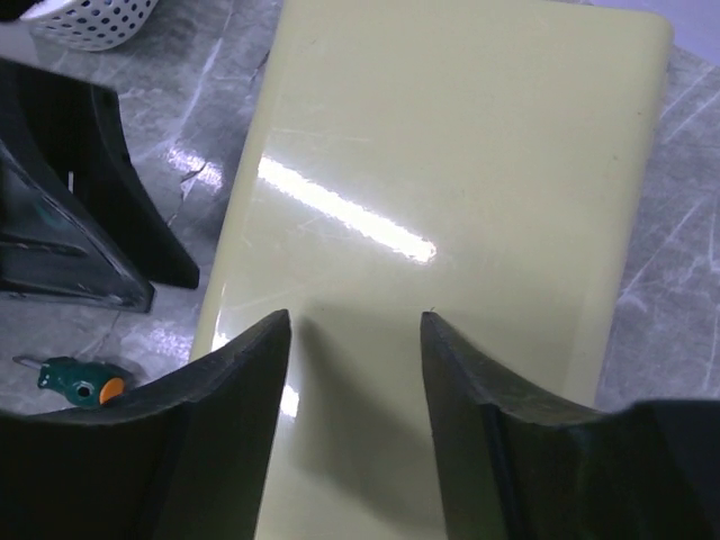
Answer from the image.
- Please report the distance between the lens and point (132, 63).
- 36.8 cm
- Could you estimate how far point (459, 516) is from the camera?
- 8.9 cm
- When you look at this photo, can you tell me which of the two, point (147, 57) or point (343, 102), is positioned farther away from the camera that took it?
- point (147, 57)
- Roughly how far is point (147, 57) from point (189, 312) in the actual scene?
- 21.6 cm
